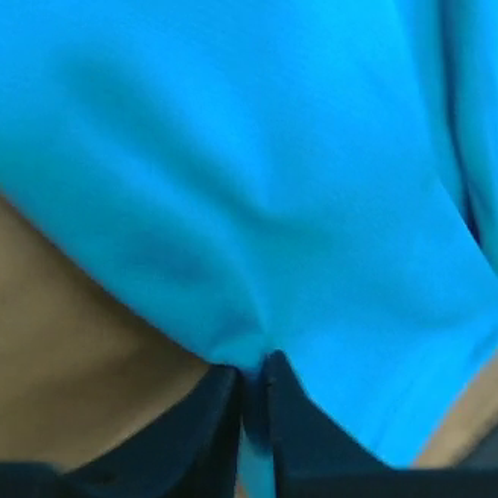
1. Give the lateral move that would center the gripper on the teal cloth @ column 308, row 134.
14mm to the right.
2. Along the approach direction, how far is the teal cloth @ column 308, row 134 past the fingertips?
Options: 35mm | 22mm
35mm
